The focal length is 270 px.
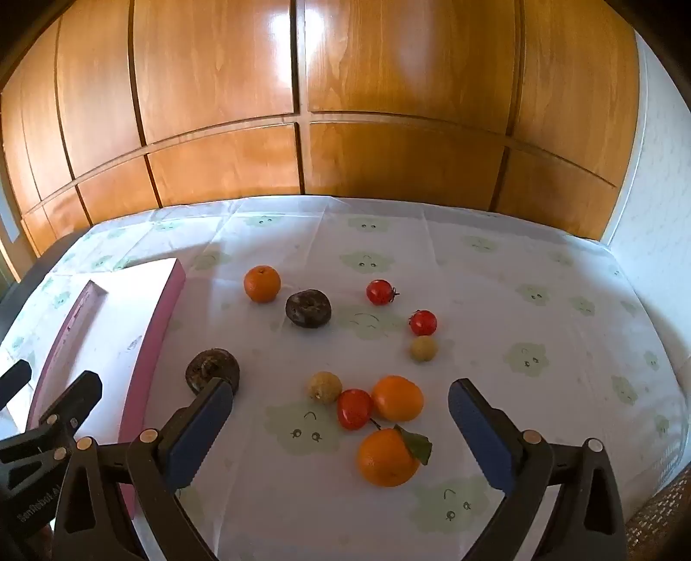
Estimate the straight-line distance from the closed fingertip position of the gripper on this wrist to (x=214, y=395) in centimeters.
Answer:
6.3

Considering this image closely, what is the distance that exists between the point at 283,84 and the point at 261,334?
41.4 cm

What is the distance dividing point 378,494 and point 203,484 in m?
0.128

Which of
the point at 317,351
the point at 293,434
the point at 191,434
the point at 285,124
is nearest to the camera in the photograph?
the point at 191,434

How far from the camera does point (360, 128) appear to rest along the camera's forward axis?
390 millimetres

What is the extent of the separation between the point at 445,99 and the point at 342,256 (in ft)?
1.093

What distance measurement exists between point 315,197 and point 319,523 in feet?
1.566

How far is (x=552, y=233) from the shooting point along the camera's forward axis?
0.417m

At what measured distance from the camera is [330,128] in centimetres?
39.4

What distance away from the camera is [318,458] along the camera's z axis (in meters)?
0.167

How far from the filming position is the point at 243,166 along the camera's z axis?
45.2 cm

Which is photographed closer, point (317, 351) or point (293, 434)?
point (293, 434)

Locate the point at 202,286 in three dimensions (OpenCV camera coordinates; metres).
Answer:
(-0.168, -0.018, 0.294)

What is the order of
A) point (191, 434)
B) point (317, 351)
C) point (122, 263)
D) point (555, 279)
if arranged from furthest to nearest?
point (122, 263), point (555, 279), point (317, 351), point (191, 434)

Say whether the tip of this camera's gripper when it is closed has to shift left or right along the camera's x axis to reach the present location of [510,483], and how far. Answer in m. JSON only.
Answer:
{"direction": "right", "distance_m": 0.048}

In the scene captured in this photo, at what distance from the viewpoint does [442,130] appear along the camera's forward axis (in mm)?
369

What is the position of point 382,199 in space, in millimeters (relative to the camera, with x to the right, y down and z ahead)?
(80, -190, 466)

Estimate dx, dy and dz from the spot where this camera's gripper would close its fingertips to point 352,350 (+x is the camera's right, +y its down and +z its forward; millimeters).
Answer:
(10, 8, 109)

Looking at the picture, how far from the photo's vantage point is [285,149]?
1.402ft

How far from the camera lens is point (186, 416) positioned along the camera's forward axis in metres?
0.073

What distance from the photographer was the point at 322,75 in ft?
1.056

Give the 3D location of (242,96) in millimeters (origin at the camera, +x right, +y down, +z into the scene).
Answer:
(-176, -369, 348)

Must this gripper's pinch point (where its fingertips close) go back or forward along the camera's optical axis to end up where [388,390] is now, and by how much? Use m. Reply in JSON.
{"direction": "forward", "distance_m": 0.054}

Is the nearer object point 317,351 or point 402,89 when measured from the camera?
point 317,351

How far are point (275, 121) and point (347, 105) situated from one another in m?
0.134

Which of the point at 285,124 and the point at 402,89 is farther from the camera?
the point at 285,124

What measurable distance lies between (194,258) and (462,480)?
1.334 ft
